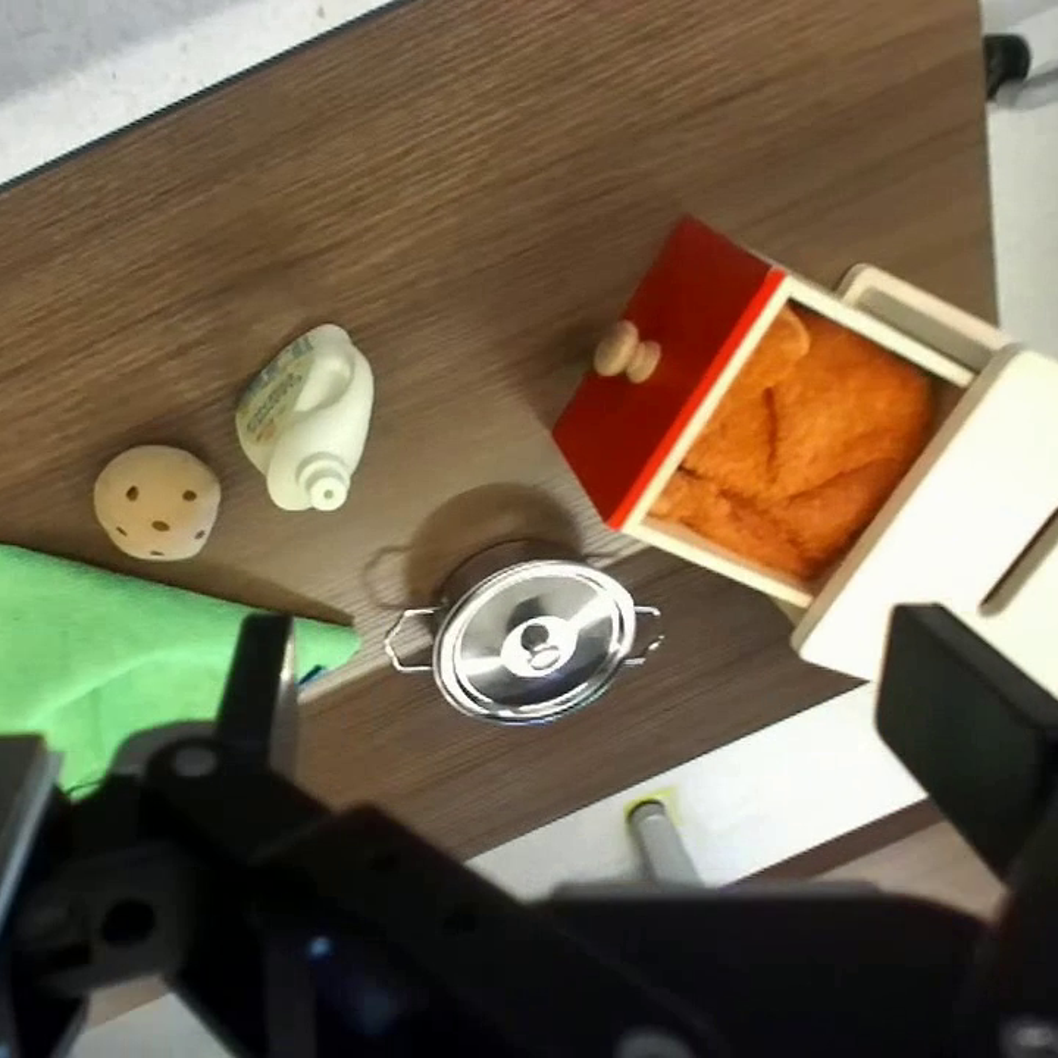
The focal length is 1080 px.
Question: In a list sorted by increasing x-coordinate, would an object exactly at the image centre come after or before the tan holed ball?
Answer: after

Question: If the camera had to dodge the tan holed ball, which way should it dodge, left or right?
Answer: right

